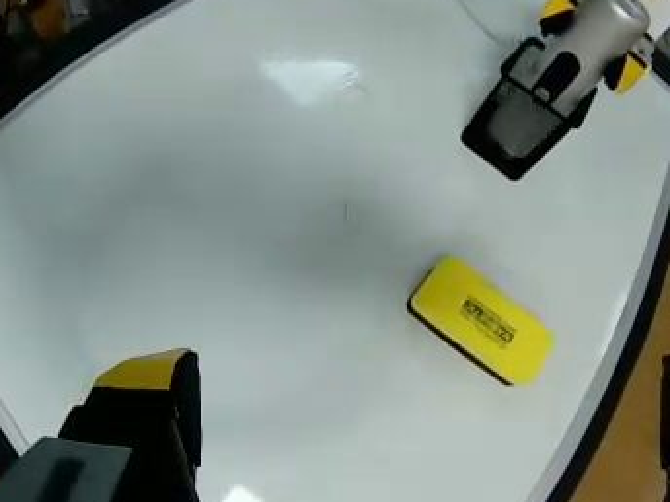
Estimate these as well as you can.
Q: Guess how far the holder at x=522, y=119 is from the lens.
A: About 299 mm
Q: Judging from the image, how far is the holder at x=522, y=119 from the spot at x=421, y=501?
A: About 311 mm
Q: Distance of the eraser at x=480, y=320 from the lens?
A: About 276 mm
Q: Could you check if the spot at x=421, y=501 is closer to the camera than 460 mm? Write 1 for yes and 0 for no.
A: 1
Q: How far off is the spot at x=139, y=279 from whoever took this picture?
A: About 287 mm
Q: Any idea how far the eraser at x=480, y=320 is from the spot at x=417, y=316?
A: About 48 mm
